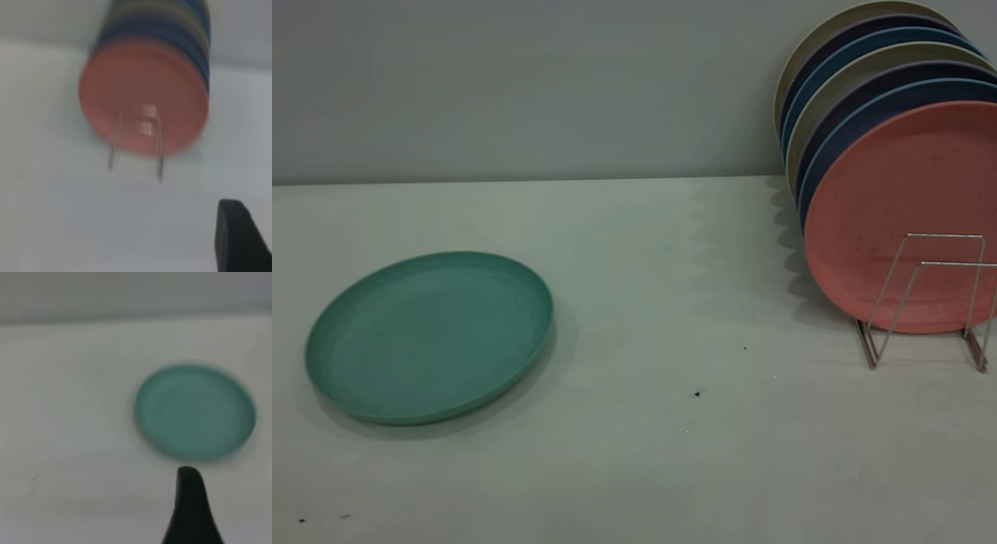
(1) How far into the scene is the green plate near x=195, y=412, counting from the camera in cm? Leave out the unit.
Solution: 58.9
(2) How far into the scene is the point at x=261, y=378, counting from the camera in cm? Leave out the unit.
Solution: 65.2
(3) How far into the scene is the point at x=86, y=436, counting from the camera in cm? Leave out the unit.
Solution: 54.9
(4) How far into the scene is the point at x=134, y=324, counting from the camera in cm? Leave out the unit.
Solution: 73.3
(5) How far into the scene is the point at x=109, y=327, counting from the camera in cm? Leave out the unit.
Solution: 72.2
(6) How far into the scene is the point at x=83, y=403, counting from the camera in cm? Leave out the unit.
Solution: 59.1
